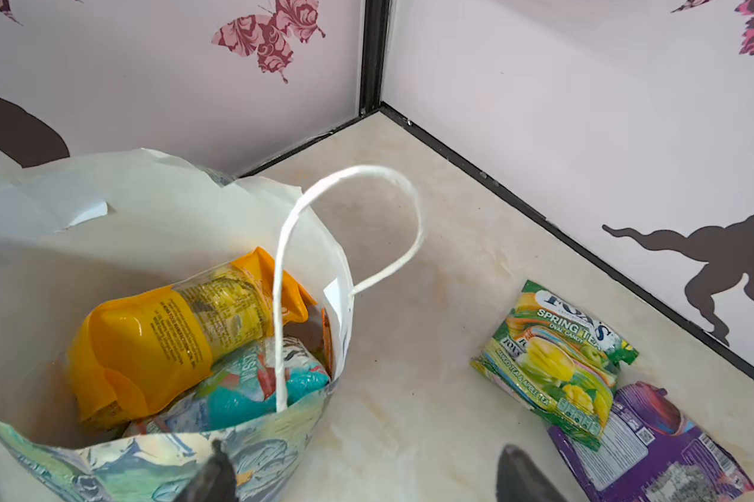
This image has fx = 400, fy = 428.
### Identify the direction, left or right, in which the purple snack packet near (660, 477) must move to be horizontally centred in the picture.
left

### Is the yellow packet near (151, 340) to the left or right of the purple snack packet near (660, 477) in the image?
left

### Which vertical direction in the image leads the gripper away from the purple snack packet near (660, 477)?
up

### The yellow packet near (151, 340) stays put; to reach it, must the purple snack packet near (660, 477) move farther from the camera or closer to it?
closer

### is the yellow packet near (151, 340) down or up from the purple snack packet near (660, 477) in the frame
up

